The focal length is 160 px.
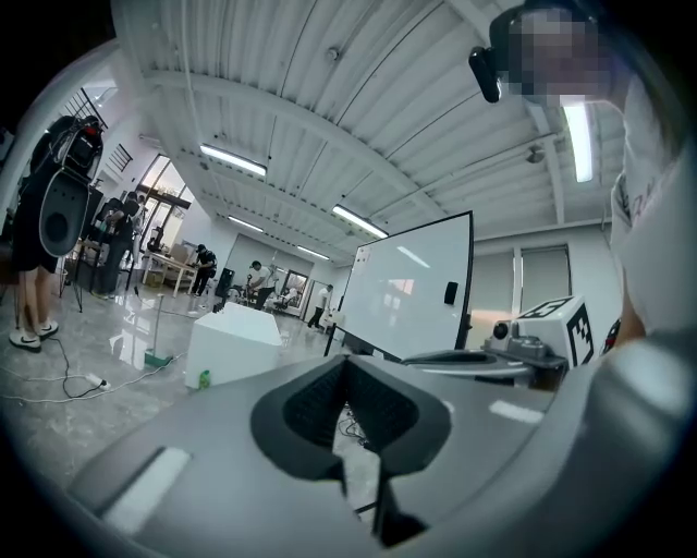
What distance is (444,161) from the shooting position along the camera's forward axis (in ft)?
4.828

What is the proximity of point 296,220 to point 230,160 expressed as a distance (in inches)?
90.51

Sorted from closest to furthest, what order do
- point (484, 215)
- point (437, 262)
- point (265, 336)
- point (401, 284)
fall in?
point (437, 262), point (401, 284), point (265, 336), point (484, 215)

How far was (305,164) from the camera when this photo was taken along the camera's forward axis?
209.5cm

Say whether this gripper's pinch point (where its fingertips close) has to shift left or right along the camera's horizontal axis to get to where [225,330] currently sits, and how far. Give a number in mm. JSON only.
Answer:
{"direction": "left", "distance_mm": 919}

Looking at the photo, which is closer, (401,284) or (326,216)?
(401,284)

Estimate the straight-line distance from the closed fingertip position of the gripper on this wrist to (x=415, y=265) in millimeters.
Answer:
967

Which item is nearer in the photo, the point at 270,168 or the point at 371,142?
the point at 371,142

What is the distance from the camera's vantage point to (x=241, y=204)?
3.792 meters

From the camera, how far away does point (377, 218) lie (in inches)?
117.85

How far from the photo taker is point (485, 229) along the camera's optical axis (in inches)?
86.44

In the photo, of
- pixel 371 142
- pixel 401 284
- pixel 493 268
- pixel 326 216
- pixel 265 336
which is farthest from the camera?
pixel 326 216

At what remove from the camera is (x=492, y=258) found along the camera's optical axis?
2313 mm

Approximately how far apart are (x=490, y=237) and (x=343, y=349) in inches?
150.09

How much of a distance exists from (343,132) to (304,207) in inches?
71.81

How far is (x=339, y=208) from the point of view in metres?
2.468

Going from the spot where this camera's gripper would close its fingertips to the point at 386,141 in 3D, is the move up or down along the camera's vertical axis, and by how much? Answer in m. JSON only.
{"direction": "up", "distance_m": 1.590}

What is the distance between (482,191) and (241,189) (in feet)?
14.611

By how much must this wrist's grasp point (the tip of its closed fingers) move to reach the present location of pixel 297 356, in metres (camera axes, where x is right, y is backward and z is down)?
(-0.791, -2.420, 1.230)

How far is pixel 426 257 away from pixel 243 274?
500.2 centimetres

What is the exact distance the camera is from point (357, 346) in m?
3.693

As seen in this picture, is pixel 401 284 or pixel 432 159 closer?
pixel 401 284

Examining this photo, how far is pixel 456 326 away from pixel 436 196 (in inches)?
83.47

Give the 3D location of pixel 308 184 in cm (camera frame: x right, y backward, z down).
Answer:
(-62.0, -254.9, -162.4)

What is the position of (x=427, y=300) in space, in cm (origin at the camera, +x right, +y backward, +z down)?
(43.5, -81.2, 10.9)

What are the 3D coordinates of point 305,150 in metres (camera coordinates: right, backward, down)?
(-0.533, -1.854, -1.737)

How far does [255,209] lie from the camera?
12.908 feet
